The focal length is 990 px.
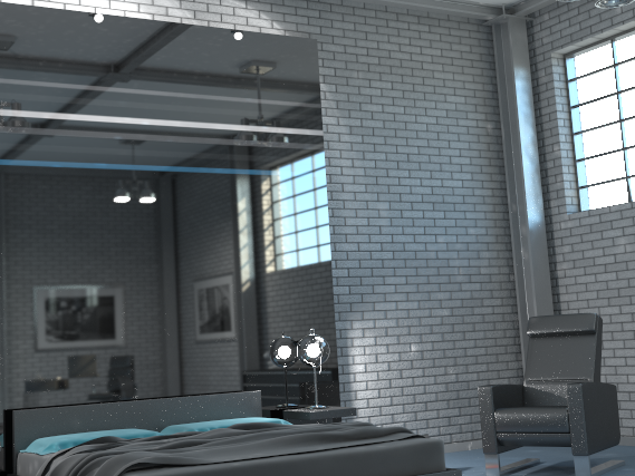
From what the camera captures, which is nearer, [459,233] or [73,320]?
[73,320]

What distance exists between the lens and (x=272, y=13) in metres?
8.20

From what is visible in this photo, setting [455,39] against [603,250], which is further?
[455,39]

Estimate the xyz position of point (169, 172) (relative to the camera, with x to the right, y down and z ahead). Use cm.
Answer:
(-111, -49, 737)

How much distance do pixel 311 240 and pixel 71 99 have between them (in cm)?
220

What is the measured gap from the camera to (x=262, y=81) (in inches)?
311

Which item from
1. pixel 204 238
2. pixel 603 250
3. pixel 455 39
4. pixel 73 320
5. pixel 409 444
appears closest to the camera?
pixel 409 444

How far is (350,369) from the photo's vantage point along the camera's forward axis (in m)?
8.17

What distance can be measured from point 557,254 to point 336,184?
87.7 inches

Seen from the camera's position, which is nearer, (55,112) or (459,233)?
(55,112)

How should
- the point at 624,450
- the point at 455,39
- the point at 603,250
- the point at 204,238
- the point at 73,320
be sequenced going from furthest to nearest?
the point at 455,39, the point at 603,250, the point at 624,450, the point at 204,238, the point at 73,320

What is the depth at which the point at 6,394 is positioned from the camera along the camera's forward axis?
6566mm

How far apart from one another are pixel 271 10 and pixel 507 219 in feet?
9.66

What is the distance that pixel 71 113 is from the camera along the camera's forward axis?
703 centimetres

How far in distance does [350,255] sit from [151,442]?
305cm

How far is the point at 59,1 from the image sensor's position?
285 inches

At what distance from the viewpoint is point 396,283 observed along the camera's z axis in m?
8.51

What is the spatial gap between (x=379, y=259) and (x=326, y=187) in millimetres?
832

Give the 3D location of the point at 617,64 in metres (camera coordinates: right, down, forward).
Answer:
(2.61, -1.52, 8.68)

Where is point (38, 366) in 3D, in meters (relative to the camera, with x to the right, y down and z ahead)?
(-1.90, 0.87, 6.70)

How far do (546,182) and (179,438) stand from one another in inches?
187

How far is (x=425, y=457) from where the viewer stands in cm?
543

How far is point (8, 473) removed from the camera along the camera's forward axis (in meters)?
6.51
